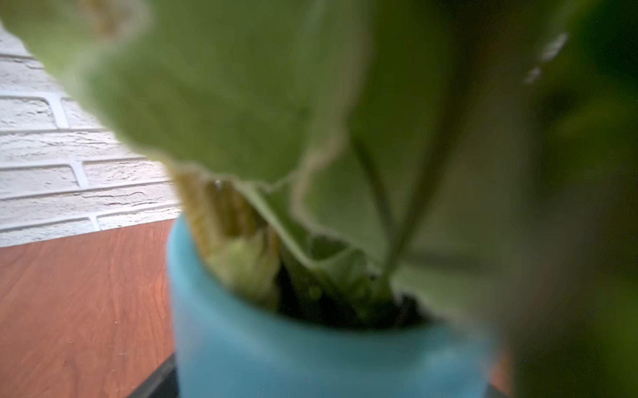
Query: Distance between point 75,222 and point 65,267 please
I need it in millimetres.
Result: 114 mm
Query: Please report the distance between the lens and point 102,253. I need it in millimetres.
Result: 343 mm
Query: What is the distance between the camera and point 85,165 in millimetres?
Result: 370 mm
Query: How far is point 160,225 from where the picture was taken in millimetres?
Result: 415 mm
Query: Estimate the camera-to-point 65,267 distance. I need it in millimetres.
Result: 315 mm
